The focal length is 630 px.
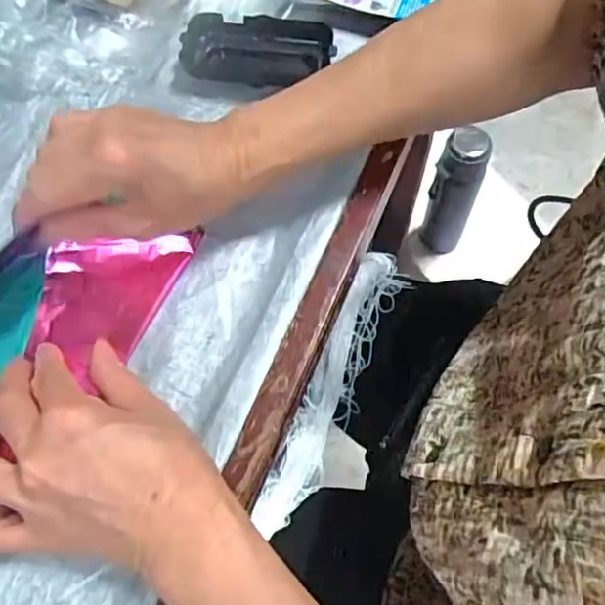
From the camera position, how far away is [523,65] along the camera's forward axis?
1.164ft

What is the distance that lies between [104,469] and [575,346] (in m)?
0.223

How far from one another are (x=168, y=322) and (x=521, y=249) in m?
1.057

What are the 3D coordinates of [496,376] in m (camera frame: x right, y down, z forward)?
(0.107, 0.041, 0.344)

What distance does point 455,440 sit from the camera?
13.21 inches

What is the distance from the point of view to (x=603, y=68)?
1.103ft

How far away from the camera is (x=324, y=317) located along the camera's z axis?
0.385 m

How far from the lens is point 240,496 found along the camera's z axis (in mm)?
344

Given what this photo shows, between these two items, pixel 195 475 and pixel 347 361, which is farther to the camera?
pixel 347 361

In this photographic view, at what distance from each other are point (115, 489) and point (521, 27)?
322mm

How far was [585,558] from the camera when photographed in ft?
0.681

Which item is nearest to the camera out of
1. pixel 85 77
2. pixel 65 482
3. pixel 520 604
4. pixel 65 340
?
pixel 520 604

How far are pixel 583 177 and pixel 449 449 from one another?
114.2 centimetres

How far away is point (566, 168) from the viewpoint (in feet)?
4.225

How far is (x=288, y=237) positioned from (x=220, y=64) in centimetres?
15.3

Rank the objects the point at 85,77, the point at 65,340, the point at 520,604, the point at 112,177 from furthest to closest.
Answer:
the point at 85,77, the point at 65,340, the point at 112,177, the point at 520,604

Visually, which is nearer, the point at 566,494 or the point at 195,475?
the point at 566,494

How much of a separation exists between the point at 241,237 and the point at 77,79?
0.183 m

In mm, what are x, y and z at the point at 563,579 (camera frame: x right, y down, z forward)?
(88, 93, 210)

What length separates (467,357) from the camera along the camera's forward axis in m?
0.395

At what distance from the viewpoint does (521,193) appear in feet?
4.261

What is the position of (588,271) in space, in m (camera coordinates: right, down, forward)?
(0.132, -0.014, 0.285)

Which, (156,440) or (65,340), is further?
(65,340)
